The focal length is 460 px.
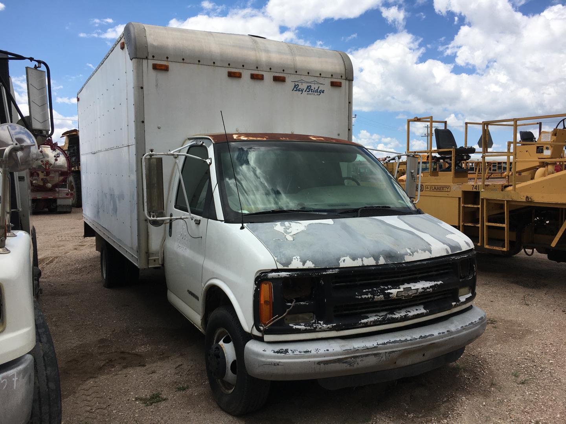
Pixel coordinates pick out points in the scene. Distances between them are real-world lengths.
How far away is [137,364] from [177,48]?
313 cm

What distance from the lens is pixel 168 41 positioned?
4719mm

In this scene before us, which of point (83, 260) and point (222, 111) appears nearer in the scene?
point (222, 111)

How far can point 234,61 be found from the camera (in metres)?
5.05

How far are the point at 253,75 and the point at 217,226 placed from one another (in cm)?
233

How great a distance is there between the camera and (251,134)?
4.35 metres

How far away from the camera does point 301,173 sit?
392 cm

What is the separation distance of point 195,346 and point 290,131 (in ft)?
8.53

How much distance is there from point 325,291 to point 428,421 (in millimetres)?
1257

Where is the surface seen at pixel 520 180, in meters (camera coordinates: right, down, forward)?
(4.01, -0.54, 7.83)

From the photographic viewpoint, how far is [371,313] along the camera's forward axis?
3.04 meters

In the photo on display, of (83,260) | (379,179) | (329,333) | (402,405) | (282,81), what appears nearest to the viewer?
(329,333)

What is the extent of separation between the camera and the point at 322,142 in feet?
14.5

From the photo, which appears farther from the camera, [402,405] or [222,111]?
[222,111]

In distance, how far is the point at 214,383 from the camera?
137 inches

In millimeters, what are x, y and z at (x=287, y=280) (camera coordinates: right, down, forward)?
(26, 430, 2930)

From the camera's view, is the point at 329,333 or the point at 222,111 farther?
the point at 222,111

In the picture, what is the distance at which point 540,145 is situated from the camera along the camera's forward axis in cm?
748

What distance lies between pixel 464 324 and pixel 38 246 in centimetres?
1104

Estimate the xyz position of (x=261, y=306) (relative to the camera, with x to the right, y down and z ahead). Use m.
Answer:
(-0.13, 0.59, 2.86)

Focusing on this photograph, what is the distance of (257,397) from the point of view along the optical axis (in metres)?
3.15

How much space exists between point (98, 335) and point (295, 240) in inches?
123

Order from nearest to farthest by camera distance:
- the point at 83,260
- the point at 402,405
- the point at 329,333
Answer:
the point at 329,333 → the point at 402,405 → the point at 83,260
